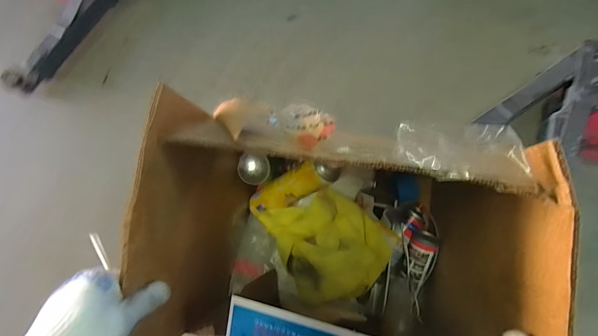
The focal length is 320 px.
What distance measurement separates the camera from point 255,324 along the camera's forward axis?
0.417 meters

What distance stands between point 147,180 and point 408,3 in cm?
250.0

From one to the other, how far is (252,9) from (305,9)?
14.96 inches

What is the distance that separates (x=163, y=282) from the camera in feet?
1.277

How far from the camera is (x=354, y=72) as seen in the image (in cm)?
212.6

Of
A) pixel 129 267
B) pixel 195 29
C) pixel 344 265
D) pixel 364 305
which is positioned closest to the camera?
pixel 129 267

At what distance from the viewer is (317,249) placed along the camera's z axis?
21.98 inches

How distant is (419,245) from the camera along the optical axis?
27.66 inches

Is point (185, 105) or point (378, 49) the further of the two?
point (378, 49)

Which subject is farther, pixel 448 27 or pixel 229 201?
pixel 448 27

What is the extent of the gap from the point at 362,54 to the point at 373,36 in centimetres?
17.4

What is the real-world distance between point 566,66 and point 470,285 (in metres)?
1.520

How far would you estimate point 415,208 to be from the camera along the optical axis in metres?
0.726

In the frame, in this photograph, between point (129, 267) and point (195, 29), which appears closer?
point (129, 267)

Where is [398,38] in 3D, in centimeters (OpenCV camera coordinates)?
(71.4, -93.4, 232.9)

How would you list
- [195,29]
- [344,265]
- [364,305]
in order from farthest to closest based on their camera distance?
[195,29], [364,305], [344,265]

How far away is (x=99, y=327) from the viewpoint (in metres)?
0.299

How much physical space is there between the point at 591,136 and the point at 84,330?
6.545ft

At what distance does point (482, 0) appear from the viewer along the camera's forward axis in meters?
2.160

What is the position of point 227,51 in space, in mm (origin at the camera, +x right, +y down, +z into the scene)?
(-475, -779, 2158)

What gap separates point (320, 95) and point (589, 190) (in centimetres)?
140.9

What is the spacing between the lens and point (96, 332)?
0.298 meters

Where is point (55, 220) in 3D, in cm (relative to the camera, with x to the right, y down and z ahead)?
(-106.0, 23.0, 140.6)
